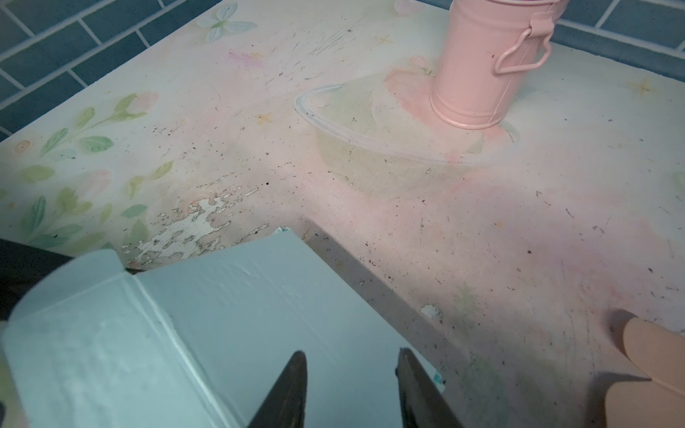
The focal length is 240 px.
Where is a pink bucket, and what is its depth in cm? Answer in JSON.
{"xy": [498, 33], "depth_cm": 20.2}
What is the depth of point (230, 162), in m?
0.29
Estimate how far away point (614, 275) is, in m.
0.21
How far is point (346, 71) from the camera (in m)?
0.35
